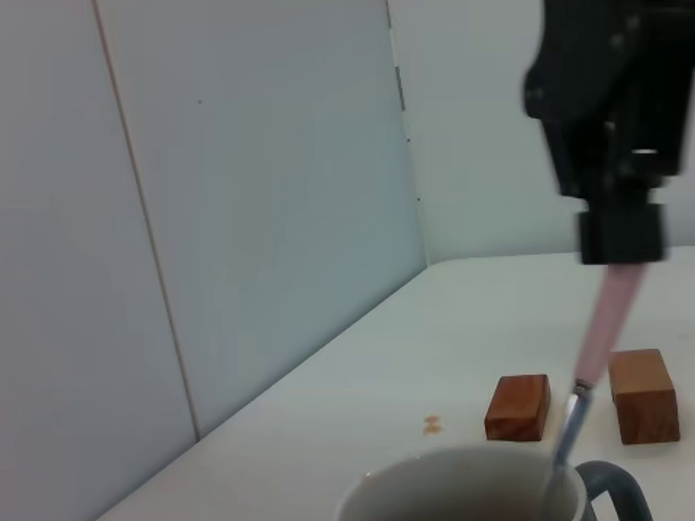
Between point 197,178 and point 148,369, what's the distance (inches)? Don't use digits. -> Five inches
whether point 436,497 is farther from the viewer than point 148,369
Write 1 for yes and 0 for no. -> 0
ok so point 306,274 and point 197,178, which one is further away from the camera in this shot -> Point 306,274
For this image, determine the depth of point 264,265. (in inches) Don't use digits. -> Twenty-six inches
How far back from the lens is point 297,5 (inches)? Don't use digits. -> Twenty-eight inches
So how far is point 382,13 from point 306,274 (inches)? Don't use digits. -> Eleven inches
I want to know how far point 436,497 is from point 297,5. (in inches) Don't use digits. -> Twenty inches
